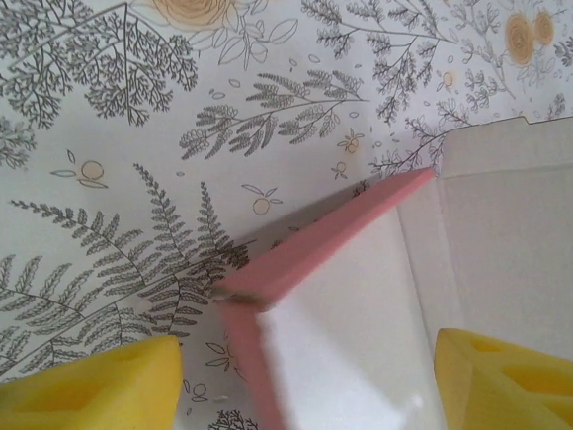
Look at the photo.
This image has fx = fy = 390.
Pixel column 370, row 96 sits 8.5in from the camera.
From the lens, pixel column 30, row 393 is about 2.7in away.
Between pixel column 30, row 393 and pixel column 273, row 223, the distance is 5.1in.
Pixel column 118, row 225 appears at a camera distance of 6.1in.
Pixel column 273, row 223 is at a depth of 7.4in.
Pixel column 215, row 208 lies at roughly 6.9in from the camera.
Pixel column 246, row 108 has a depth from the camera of 7.1in.
